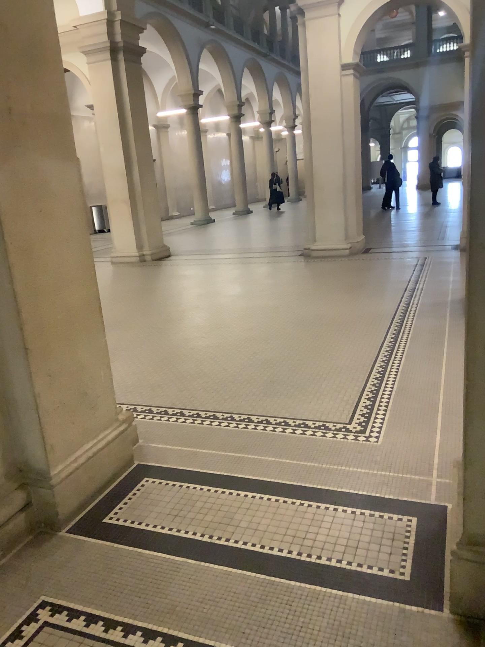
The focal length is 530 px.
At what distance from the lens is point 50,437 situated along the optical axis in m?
2.43

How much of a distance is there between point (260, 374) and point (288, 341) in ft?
2.45

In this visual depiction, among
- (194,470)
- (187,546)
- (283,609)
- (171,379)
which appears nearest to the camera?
(283,609)

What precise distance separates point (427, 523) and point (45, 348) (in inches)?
72.1

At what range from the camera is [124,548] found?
7.48 ft

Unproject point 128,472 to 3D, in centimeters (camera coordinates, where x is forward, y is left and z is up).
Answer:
(291, 61, -85)

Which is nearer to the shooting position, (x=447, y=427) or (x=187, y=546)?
(x=187, y=546)

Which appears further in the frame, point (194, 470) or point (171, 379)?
point (171, 379)

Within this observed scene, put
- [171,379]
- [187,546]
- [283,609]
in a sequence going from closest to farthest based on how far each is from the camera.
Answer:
[283,609] < [187,546] < [171,379]

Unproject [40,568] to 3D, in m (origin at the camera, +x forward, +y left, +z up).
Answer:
(2.20, 0.83, -1.04)

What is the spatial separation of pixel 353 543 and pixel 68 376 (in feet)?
4.88

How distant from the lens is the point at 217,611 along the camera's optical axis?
1908mm

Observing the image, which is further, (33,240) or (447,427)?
(447,427)

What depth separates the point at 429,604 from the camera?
1.86 m

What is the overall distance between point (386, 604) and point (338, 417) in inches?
60.3

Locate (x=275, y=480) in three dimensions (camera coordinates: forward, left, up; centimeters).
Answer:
(272, -17, -83)

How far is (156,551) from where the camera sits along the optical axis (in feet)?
7.37

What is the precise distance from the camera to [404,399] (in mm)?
3496

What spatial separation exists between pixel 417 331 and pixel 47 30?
3708 mm

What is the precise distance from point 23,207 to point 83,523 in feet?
4.76

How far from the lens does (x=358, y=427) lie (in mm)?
3199

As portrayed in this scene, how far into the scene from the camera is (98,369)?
2.81 meters

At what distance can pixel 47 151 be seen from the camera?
2.38 meters
